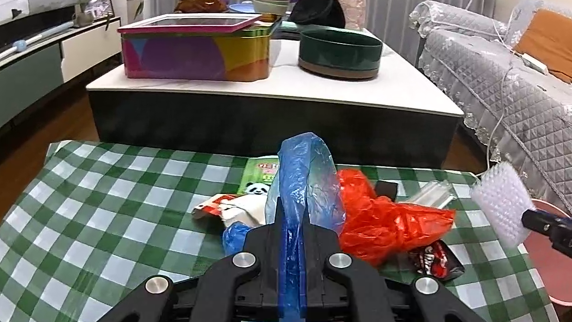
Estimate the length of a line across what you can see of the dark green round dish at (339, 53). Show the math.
True size ~ 13.2 cm
Edges: (299, 47), (379, 59)
Size in the image = sqrt((379 - 299)**2 + (59 - 47)**2) = 81 px
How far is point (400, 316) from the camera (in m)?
0.06
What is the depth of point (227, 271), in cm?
7.1
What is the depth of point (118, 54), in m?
1.53
